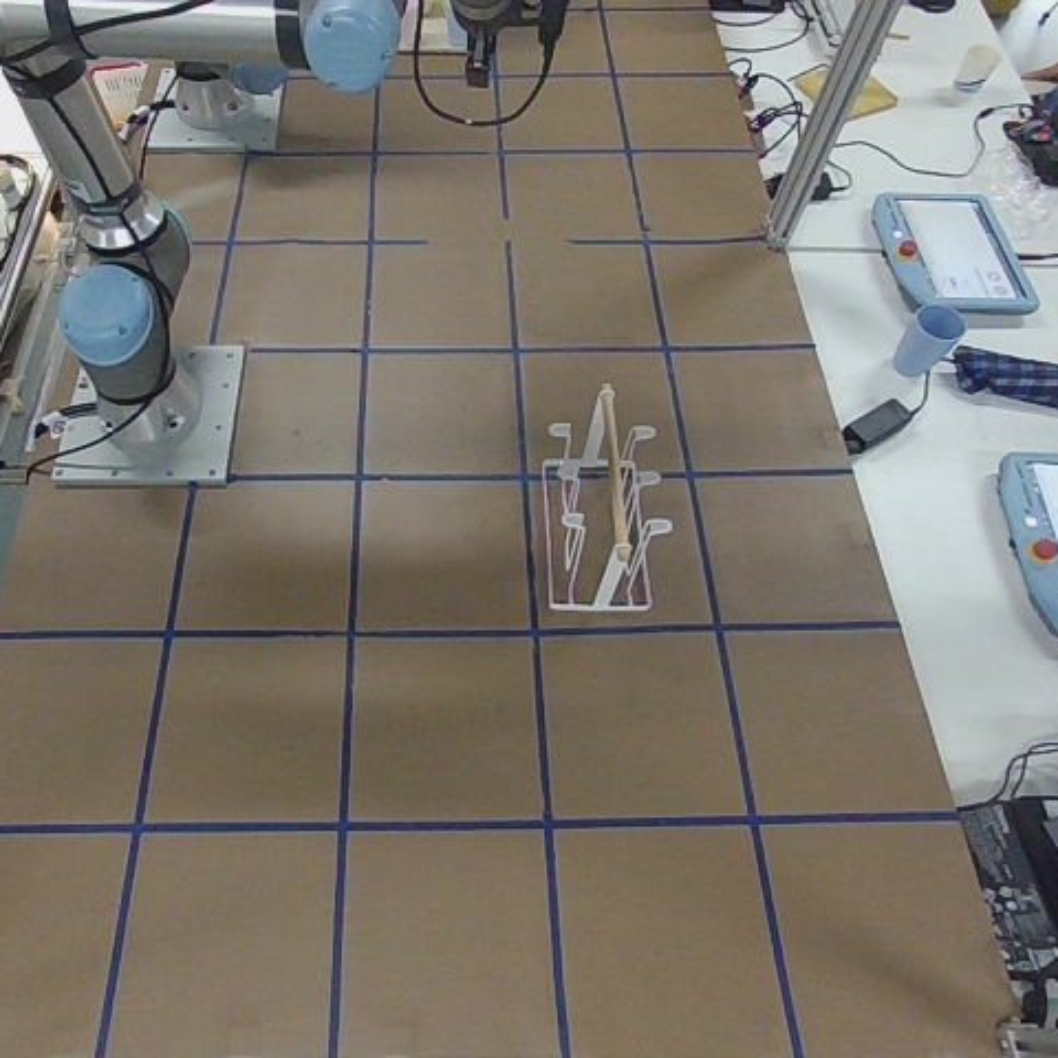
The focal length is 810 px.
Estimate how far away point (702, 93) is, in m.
1.62
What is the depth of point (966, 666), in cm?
111.5
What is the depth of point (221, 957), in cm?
88.1
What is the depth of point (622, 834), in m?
0.94
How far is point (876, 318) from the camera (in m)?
1.42
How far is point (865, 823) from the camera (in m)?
0.94
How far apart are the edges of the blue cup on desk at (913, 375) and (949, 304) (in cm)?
12.2
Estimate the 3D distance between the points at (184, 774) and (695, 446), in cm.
83.2
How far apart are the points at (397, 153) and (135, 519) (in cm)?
87.3
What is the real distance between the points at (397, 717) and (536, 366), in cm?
59.0
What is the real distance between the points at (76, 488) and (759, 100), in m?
1.57
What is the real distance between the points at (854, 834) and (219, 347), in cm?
110.0
